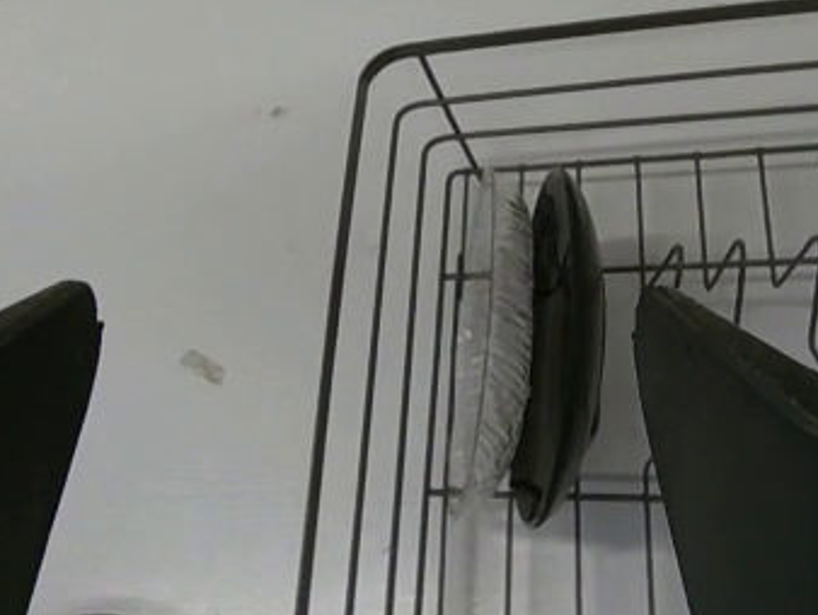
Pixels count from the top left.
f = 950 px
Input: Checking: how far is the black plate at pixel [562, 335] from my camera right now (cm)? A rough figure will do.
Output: 35 centimeters
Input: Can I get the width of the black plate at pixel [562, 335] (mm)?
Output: 25 millimeters
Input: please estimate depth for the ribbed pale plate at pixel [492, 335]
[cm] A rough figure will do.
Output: 35 centimeters
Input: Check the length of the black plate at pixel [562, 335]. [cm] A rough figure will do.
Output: 13 centimeters
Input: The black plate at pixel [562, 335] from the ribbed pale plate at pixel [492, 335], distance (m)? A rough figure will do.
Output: 0.03 meters
